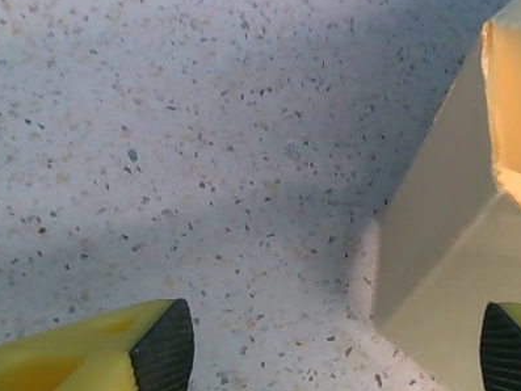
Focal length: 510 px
Operator: What planar move lines the claw up with the paper box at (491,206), no forward motion?
Robot: I'd say 3.5 centimeters to the right and 0.7 centimeters up.
Operator: What distance is the paper box from the camera at?
Robot: 11.5 centimeters, roughly.
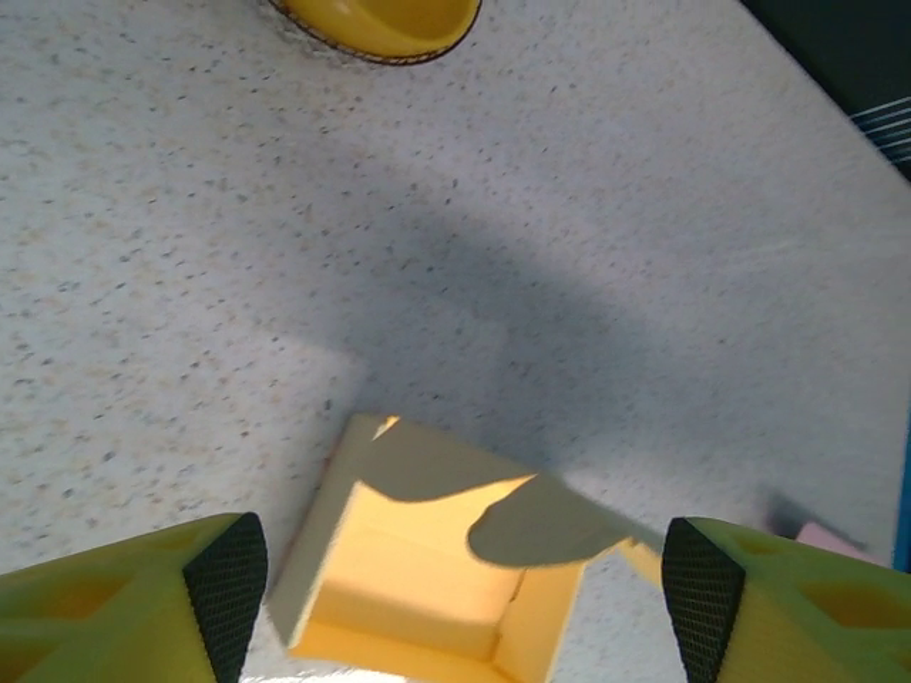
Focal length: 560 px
Operator: What planar move lines the claw up with the paper box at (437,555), no forward motion?
Robot: I'd say 1.4 centimeters to the left and 17.4 centimeters down.
Operator: What distance is the paper box from the camera at?
Robot: 30.8 centimeters, roughly.
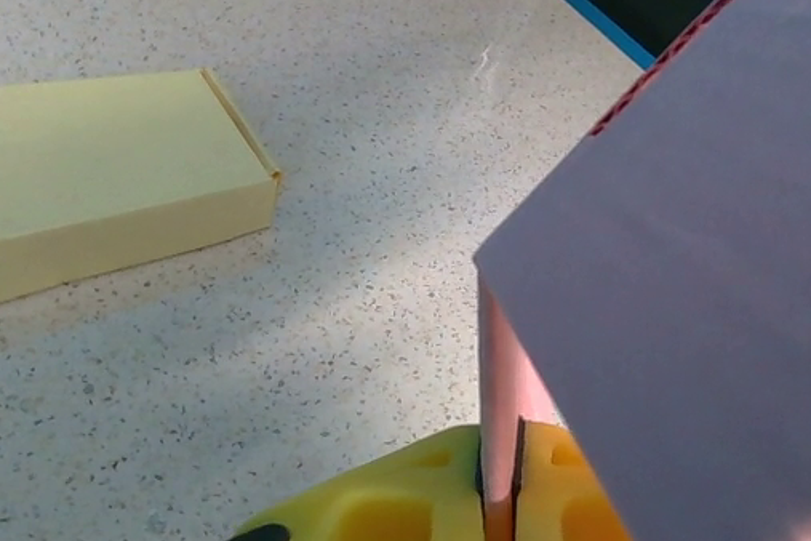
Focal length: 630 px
Operator: What distance is the paper box at (114,173) from the camera at?
Robot: 31.6 centimeters, roughly.
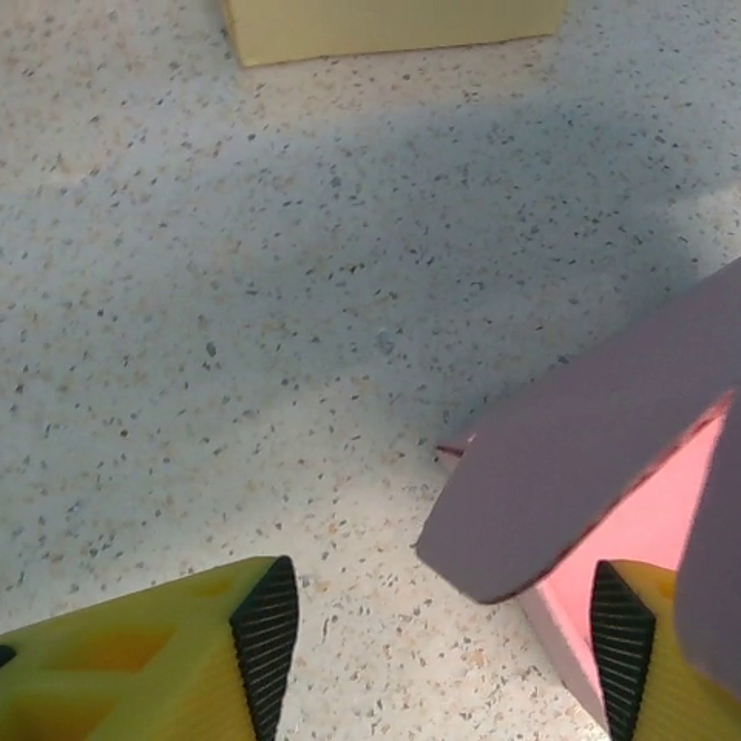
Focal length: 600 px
Operator: What distance is the pale yellow box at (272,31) from the camera at?
Robot: 23.9 centimeters, roughly.
